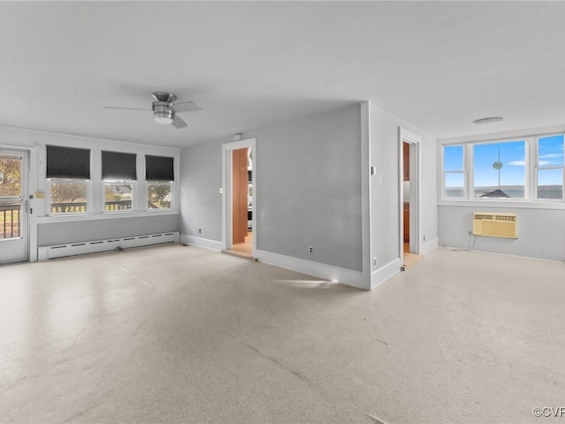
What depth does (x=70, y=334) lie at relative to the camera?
2.52 metres

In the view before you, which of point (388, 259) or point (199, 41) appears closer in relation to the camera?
point (199, 41)

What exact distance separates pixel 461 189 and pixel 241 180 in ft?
16.3

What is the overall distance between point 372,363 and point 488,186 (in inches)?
218

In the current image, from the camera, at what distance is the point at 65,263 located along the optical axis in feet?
16.8

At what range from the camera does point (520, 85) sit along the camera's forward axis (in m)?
3.15

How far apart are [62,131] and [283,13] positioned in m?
5.49

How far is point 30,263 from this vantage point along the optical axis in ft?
16.8

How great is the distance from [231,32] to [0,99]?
345 centimetres

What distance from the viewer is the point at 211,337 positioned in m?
2.51

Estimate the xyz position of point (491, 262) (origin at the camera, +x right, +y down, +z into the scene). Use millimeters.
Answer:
(3799, 912, 5169)

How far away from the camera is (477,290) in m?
3.75

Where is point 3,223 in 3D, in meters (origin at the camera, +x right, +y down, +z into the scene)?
(-5.11, 0.21, 5.00)

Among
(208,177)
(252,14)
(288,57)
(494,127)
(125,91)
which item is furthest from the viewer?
(208,177)

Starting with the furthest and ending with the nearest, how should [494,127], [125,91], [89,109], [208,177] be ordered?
[208,177]
[494,127]
[89,109]
[125,91]

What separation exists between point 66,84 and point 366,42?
3.14 meters

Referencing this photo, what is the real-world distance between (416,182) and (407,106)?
1.95m

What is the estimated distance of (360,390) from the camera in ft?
6.10

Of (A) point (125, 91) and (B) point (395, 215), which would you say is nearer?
(A) point (125, 91)

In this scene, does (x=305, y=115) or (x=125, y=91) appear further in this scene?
(x=305, y=115)

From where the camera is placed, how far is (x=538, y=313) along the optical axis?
9.93ft

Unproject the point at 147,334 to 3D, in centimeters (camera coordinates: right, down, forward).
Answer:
(-124, 113, 255)

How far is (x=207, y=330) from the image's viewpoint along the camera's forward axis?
264 centimetres
